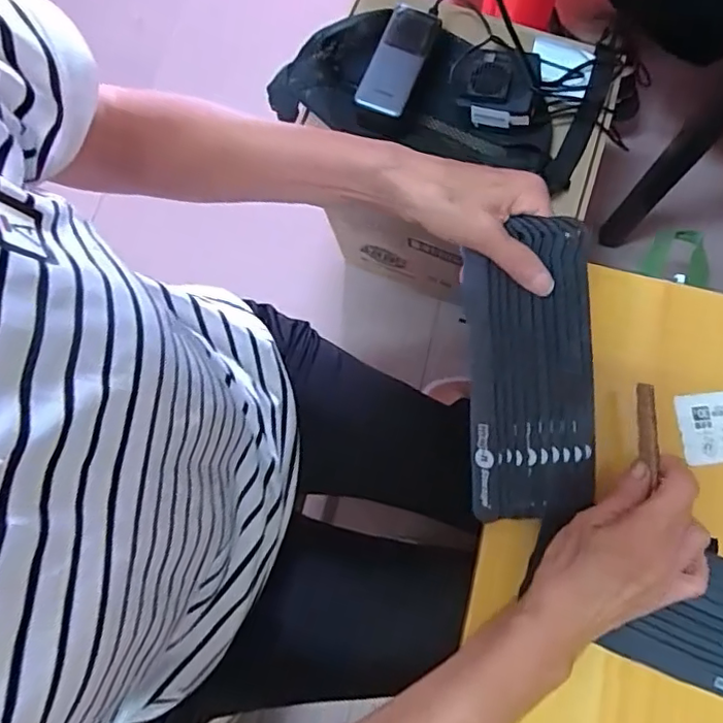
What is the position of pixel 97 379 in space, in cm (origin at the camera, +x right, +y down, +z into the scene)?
(-10.5, 0.5, 26.4)

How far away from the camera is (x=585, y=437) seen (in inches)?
14.65

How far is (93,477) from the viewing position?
265 millimetres

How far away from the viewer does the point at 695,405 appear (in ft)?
1.32

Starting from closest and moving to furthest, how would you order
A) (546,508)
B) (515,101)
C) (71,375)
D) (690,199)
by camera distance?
(71,375)
(546,508)
(515,101)
(690,199)

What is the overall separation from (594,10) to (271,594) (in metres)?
0.84

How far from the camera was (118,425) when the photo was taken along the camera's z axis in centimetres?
27.7

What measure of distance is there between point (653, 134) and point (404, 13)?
0.64 meters

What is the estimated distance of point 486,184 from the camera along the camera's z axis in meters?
0.32

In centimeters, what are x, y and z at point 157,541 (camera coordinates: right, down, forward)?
(-9.2, 8.2, 30.9)

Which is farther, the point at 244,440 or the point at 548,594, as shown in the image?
the point at 244,440

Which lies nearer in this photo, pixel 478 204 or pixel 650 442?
pixel 478 204

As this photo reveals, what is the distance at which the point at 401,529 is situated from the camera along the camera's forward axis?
561 millimetres

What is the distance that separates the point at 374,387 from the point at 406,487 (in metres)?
0.10

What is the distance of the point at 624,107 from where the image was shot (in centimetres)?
87.7

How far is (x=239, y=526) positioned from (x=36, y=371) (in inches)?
8.59

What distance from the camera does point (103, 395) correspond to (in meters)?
0.27

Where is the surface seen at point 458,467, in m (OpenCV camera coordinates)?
(0.092, 0.093, 0.535)

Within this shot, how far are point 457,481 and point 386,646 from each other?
139 mm

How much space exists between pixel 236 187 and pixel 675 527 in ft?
1.12

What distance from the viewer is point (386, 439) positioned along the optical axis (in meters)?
0.56

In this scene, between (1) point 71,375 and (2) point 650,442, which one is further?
(2) point 650,442

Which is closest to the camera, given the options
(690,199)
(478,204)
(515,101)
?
(478,204)
